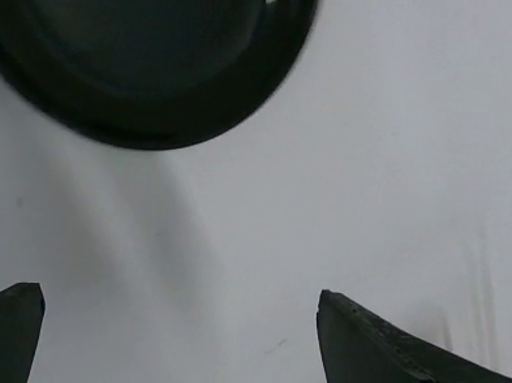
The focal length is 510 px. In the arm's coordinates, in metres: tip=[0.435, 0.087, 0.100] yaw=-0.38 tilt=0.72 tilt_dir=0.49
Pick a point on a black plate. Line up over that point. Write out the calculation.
Black plate: pixel (132, 17)
Spot straight below the gripper: (84, 217)
Offset right in the image ≈ 0.023 m
Offset up in the image ≈ 0.082 m
Image right, in the arm's axes = (cos(yaw), sin(yaw)) = (cos(-0.38), sin(-0.38)) = (0.929, -0.371)
Image up, in the arm's axes = (-sin(yaw), cos(yaw)) = (0.371, 0.929)
Move = offset right × image right + offset up × image up = 0.023 × (0.929, -0.371) + 0.082 × (0.371, 0.929) = (0.052, 0.068) m
New position = tip + move = (0.435, 0.087) + (0.052, 0.068) = (0.487, 0.155) m
Distance to move = √(0.052² + 0.068²) = 0.086 m
Lined up already (within 0.02 m)? 0.086 ≥ 0.02, so no
